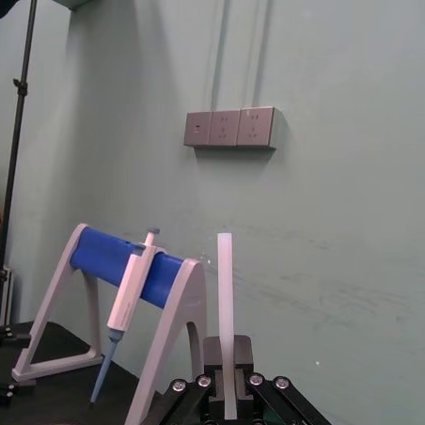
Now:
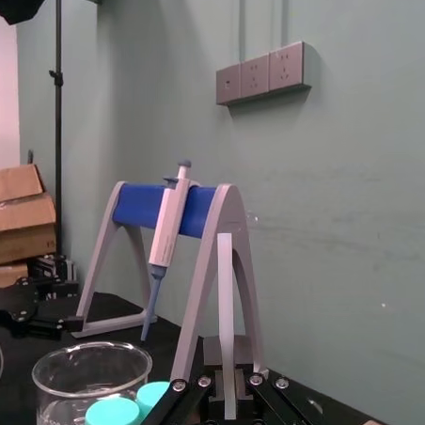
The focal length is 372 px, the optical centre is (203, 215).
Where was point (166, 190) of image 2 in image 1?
[132, 256]
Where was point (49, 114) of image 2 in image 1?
[3, 108]
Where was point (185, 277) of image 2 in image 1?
hidden
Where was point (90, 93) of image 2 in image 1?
[52, 99]
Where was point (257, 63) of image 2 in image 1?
[228, 116]
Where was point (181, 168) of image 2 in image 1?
[149, 235]
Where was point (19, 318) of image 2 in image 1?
out of view
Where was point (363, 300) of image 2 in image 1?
[300, 356]
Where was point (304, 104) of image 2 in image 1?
[267, 163]
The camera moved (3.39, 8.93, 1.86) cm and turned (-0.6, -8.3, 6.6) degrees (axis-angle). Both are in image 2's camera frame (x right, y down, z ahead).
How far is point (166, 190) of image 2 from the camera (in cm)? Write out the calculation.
Match in image 1: (132, 256)
Lens distortion: small
Corrected for the turn = (132, 256) rotated by (0.6, 8.3, -6.6) degrees = (191, 256)
Disparity in y = 256 - 190 = 66 px
Pixels from centre = 256 - 215 = 41 px
Depth = (focal length * move down - pixels from centre * move ahead) / disparity = (372 * 8.93 - 41 * 1.86) / 66 = (3321.96 - 76.26) / 66 = 3245.7 / 66 = 49.2 cm
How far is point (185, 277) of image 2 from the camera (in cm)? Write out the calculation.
Match in image 1: hidden, so can't triangulate
Depth: about 112.5 cm
